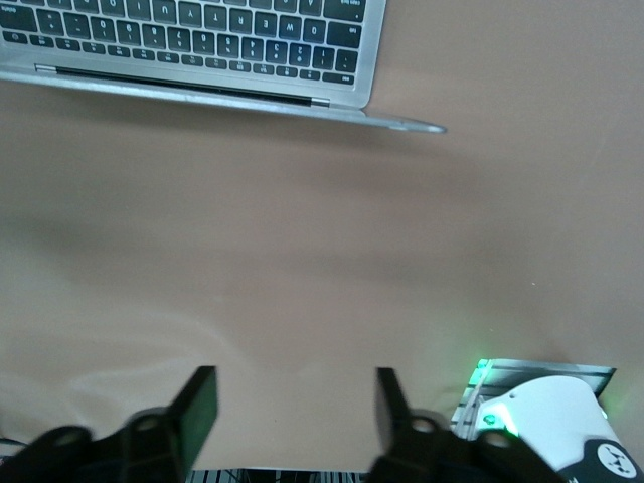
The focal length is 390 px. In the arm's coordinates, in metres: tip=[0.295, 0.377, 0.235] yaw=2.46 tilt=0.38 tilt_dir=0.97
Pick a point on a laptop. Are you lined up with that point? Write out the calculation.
Laptop: at (296, 57)
Spot straight below the gripper: (301, 185)
Gap right in the picture ≈ 0.000 m
Gap up in the picture ≈ 0.113 m
Picture right, in the arm's axes = (cos(yaw), sin(yaw)) = (cos(2.46), sin(2.46)) = (-0.777, 0.630)
Picture up, in the arm's axes = (-sin(yaw), cos(yaw)) = (-0.630, -0.777)
Move = gap right × picture right + gap up × picture up = 0.000 × (-0.777, 0.630) + 0.113 × (-0.630, -0.777) = (-0.071, -0.088) m
New position = tip + move = (0.295, 0.377) + (-0.071, -0.088) = (0.224, 0.289) m
Distance to move = √((-0.071)² + (-0.088)²) = 0.113 m
Lined up (within 0.02 m)? 0.113 ≥ 0.02, so no
